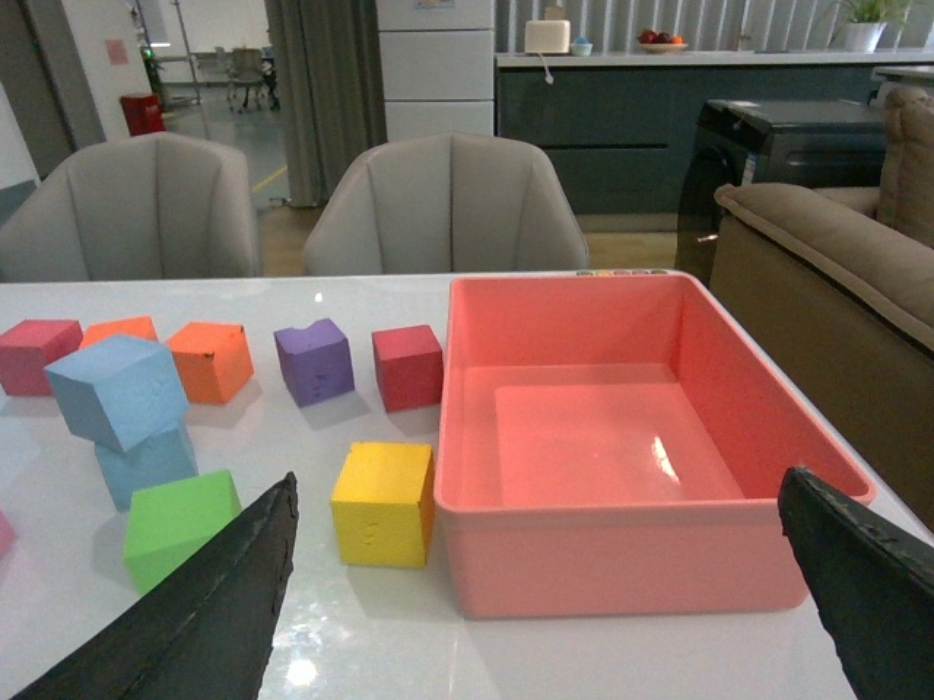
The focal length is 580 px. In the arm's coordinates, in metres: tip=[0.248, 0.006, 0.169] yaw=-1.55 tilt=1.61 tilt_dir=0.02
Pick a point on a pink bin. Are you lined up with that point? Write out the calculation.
Pink bin: at (613, 547)
Spot straight below the gripper: below the picture
Gap right in the picture ≈ 0.069 m
Gap up in the picture ≈ 0.166 m
Picture right, in the arm's axes = (cos(yaw), sin(yaw)) = (cos(-1.55), sin(-1.55)) = (0.021, -1.000)
Picture up, in the arm's axes = (-sin(yaw), cos(yaw)) = (1.000, 0.021)
Move = gap right * picture right + gap up * picture up = 0.069 * (0.021, -1.000) + 0.166 * (1.000, 0.021) = (0.167, -0.066) m
Goal = tip + move = (0.248, 0.006) + (0.167, -0.066) = (0.415, -0.060) m
Length of the move = sqrt(0.167^2 + (-0.066)^2) = 0.180 m
Lined up (within 0.02 m)? 0.180 >= 0.02, so no
